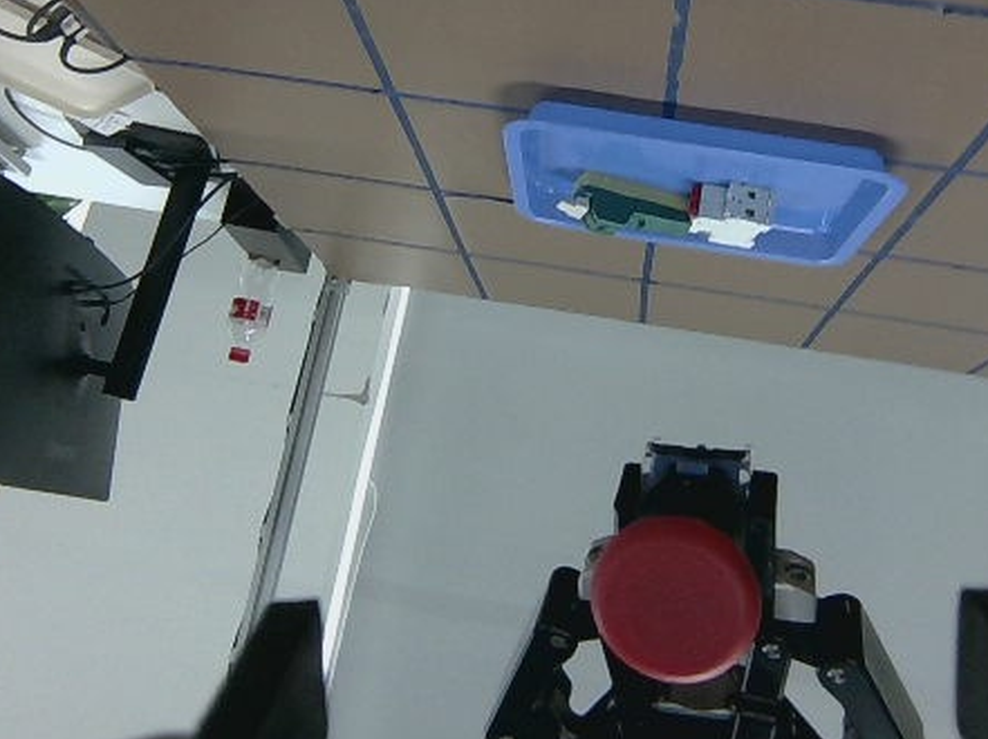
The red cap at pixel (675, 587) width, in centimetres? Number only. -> 4.4
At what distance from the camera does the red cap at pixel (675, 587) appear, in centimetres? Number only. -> 26.7
